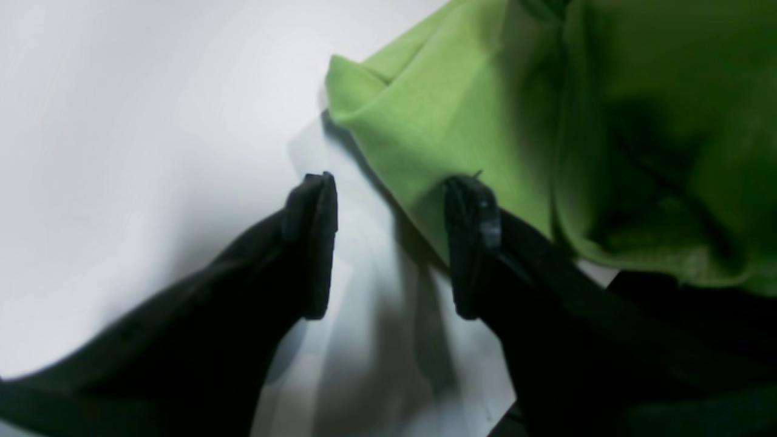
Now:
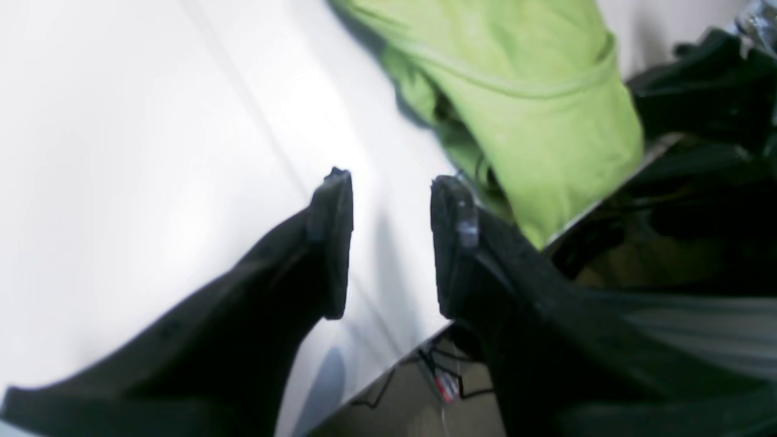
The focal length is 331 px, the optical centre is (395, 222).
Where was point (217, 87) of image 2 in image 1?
out of view
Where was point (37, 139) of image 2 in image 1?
out of view
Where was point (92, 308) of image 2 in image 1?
out of view
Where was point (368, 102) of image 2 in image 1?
[166, 185]
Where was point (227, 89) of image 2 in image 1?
out of view
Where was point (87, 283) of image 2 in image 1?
out of view
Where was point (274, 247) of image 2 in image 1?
on the gripper
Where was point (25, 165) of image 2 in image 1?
out of view
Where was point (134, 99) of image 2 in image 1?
out of view
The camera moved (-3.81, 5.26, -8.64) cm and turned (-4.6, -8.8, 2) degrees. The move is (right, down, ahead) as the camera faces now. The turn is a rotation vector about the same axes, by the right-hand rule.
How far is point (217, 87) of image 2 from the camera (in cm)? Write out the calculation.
In image 1: out of view, so can't triangulate
Depth by eye ≈ 16.7 cm
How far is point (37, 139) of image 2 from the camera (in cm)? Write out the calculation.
In image 1: out of view, so can't triangulate
Depth by eye ≈ 14.0 cm
